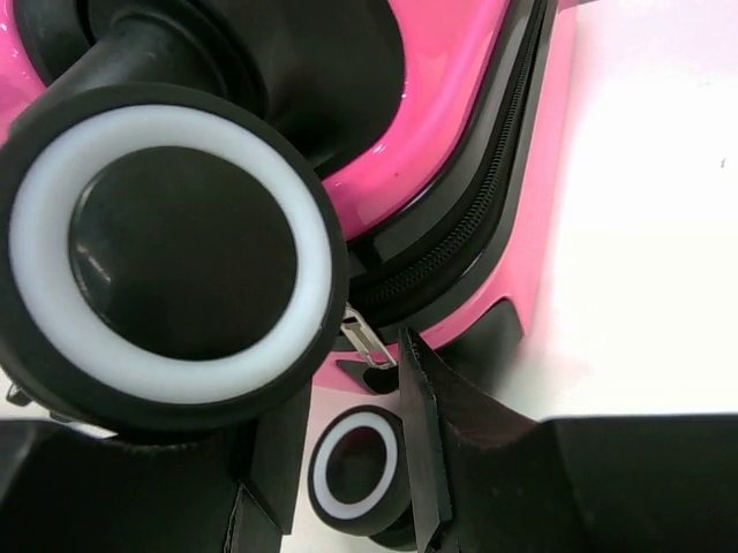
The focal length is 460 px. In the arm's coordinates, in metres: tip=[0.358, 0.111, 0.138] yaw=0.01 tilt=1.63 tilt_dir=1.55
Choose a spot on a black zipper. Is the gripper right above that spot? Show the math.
Black zipper: pixel (385, 300)
Where the gripper would land: (355, 338)
Offset right in the picture ≈ 0.015 m
Offset up in the picture ≈ 0.005 m
Picture right, in the arm's axes = (cos(yaw), sin(yaw)) = (cos(0.01), sin(0.01)) = (1.000, 0.010)
Picture up, in the arm's axes = (-sin(yaw), cos(yaw)) = (-0.010, 1.000)
Move = offset right · picture right + offset up · picture up = 0.015 · (1.000, 0.010) + 0.005 · (-0.010, 1.000) = (0.015, 0.005) m
Goal = tip + move = (0.358, 0.111) + (0.015, 0.005) = (0.373, 0.116) m
Length of the move = √(0.015² + 0.005²) = 0.016 m
Lined up (within 0.02 m)? 0.016 < 0.02, so yes
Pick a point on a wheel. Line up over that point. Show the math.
Wheel: pixel (175, 273)
Where the gripper would land: (355, 338)
Offset right in the picture ≈ 0.011 m (as if seen from straight overhead; perspective puts the point's pixel left of the landing spot)
Offset up in the picture ≈ -0.041 m (as if seen from straight overhead; perspective puts the point's pixel above the landing spot)
Picture right, in the arm's axes = (cos(yaw), sin(yaw)) = (cos(0.01), sin(0.01)) = (1.000, 0.010)
Picture up, in the arm's axes = (-sin(yaw), cos(yaw)) = (-0.010, 1.000)
Move = offset right · picture right + offset up · picture up = 0.011 · (1.000, 0.010) + (-0.041) · (-0.010, 1.000) = (0.011, -0.041) m
Goal = tip + move = (0.358, 0.111) + (0.011, -0.041) = (0.369, 0.070) m
Length of the move = √(0.011² + (-0.041)²) = 0.042 m
Already lined up (within 0.02 m)? 0.042 ≥ 0.02, so no
